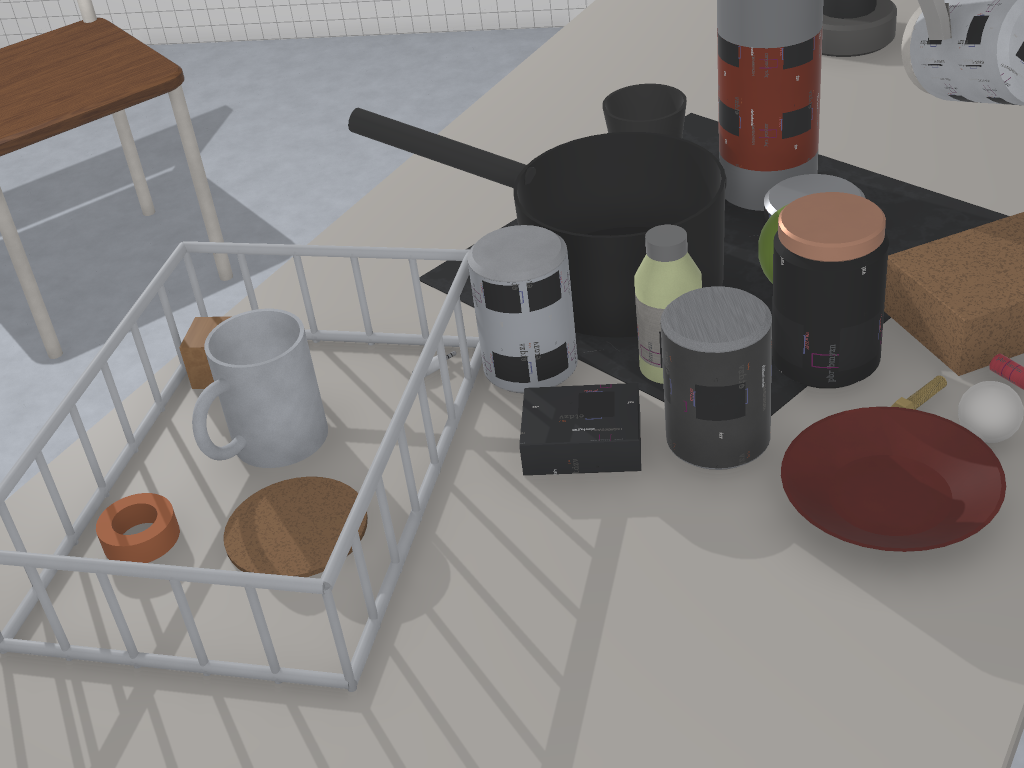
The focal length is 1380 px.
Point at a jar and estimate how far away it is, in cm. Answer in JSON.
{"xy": [829, 289], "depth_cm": 96.1}
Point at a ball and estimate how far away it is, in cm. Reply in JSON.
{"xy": [991, 411], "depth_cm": 93.0}
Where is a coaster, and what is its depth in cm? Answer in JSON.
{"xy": [290, 526], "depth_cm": 95.9}
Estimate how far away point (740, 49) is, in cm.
114.6
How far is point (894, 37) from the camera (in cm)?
147.3
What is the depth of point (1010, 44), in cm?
102.2
